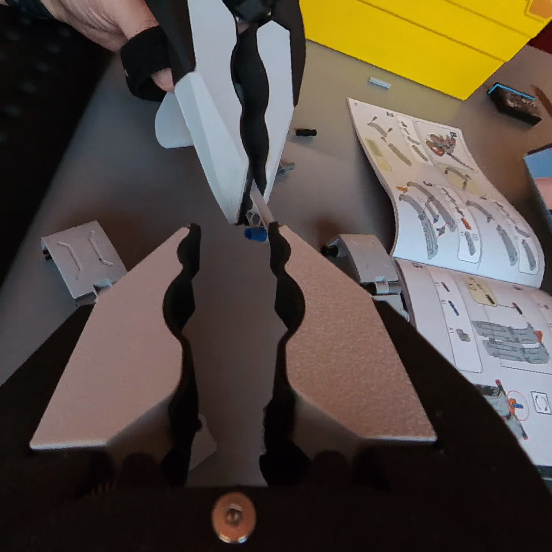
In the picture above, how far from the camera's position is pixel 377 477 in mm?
64

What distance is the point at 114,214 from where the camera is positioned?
0.633 ft

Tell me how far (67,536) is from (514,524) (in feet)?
0.202

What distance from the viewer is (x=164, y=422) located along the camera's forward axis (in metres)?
0.070

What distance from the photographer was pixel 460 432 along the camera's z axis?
6.9cm

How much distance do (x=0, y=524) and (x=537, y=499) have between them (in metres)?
0.078

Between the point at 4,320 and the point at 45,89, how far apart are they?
0.440 ft

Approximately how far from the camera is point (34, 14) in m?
0.212

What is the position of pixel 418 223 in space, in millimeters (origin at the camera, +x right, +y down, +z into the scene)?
(93, -38, 257)

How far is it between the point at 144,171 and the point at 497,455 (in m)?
0.211

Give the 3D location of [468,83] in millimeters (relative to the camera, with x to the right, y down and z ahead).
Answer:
(200, -209, 407)

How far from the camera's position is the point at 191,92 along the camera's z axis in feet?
0.478

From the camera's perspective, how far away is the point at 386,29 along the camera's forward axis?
36.4 cm

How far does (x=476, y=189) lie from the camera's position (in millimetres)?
319

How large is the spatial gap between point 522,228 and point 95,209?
30.0 cm

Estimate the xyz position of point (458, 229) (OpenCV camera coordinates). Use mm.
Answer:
(123, -35, 269)

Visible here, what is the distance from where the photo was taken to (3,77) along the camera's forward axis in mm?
185
